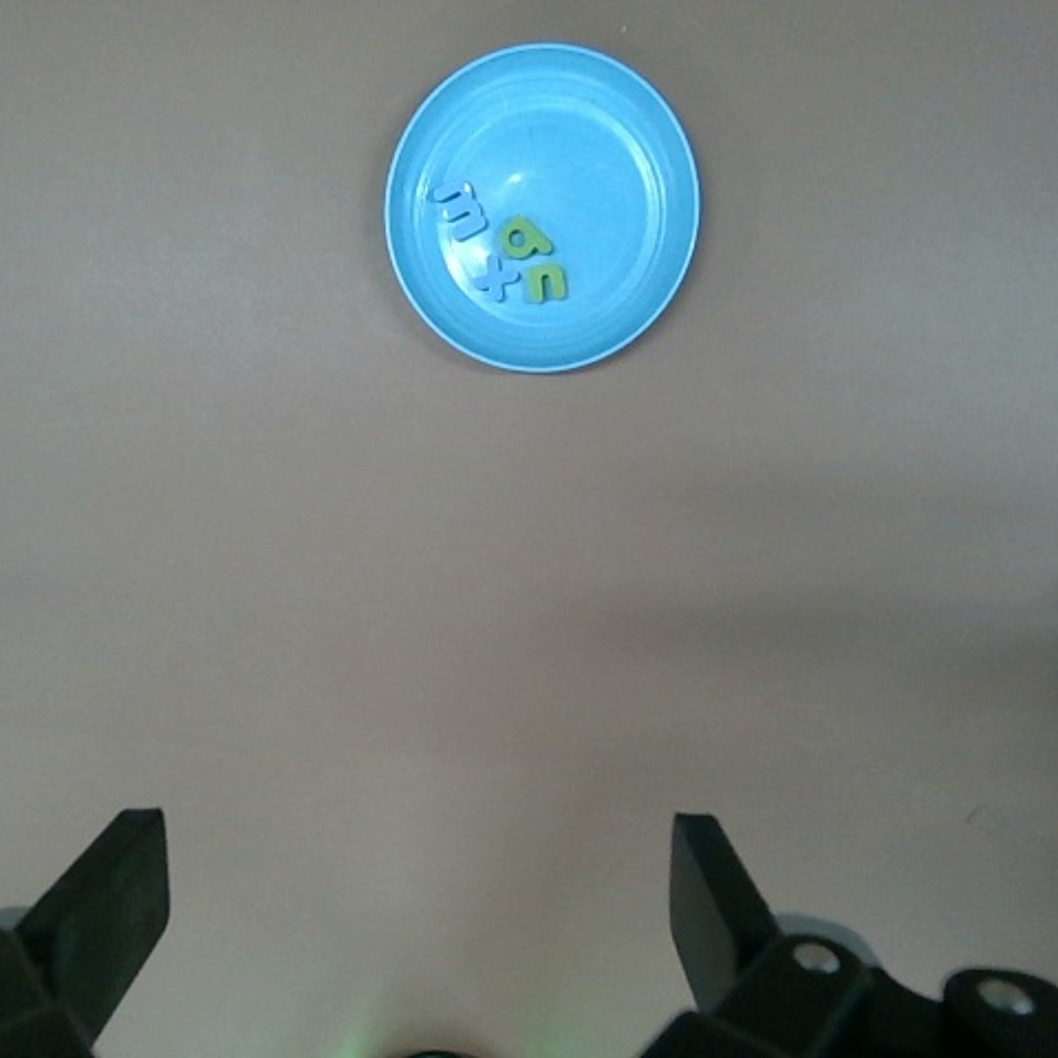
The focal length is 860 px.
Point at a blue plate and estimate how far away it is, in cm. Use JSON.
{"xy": [541, 181], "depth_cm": 55.6}
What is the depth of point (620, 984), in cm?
67.0
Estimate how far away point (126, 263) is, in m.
0.587
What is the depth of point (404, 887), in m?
0.665
